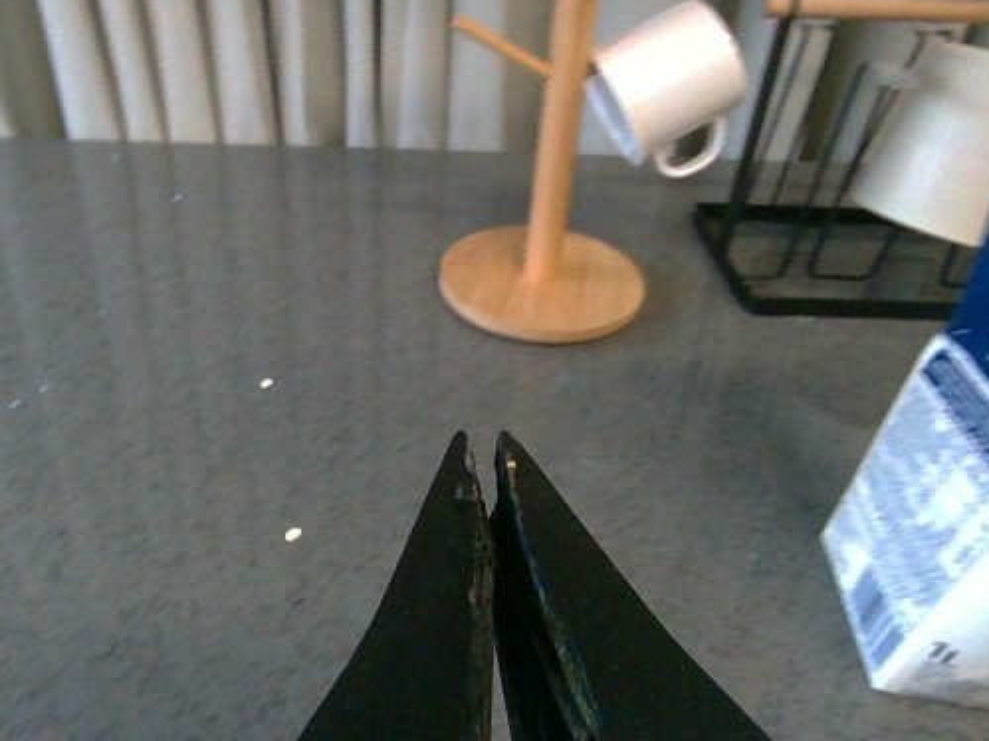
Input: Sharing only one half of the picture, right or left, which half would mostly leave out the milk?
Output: left
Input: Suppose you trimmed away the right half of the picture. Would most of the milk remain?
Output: no
